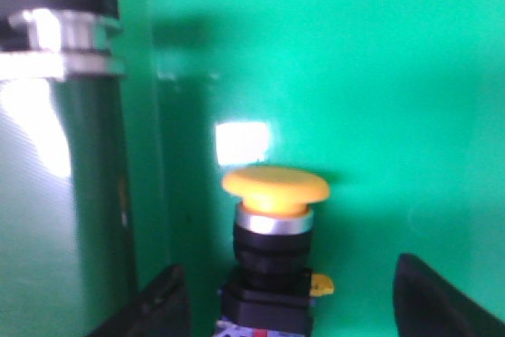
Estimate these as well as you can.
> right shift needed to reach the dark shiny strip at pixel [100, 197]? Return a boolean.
false
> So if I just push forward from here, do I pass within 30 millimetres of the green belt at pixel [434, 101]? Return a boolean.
false
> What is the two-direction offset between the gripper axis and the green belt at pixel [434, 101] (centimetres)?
5.4 to the right and 3.5 up
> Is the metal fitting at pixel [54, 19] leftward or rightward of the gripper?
left
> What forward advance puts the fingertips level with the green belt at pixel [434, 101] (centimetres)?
7.6
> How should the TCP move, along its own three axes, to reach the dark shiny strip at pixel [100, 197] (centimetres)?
5.3 to the left, 2.3 up and 1.1 forward
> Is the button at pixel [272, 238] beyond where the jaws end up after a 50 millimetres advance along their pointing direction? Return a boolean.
false
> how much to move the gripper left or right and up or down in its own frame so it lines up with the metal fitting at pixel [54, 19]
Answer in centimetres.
6.0 to the left and 6.7 up
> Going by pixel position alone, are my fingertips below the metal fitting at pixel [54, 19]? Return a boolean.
true
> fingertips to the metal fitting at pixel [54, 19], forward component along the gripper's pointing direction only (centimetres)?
1.8
